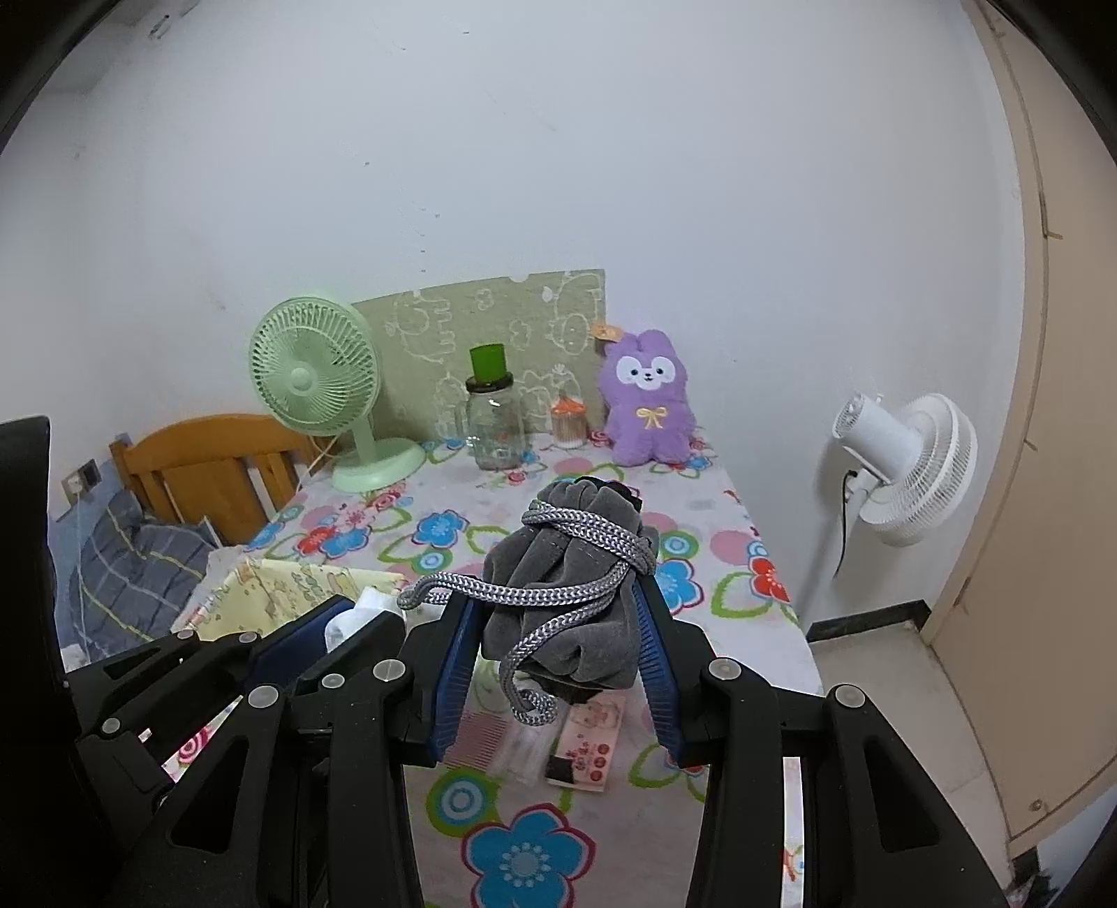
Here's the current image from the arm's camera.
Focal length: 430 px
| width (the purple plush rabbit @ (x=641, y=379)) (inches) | 4.8 |
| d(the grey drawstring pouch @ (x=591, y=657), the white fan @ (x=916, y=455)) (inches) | 29.3 |
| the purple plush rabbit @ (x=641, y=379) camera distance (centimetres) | 62.5 |
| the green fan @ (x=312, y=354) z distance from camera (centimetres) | 49.8 |
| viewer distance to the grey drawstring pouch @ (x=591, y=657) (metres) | 0.098 |
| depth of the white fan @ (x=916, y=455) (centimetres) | 53.2 |
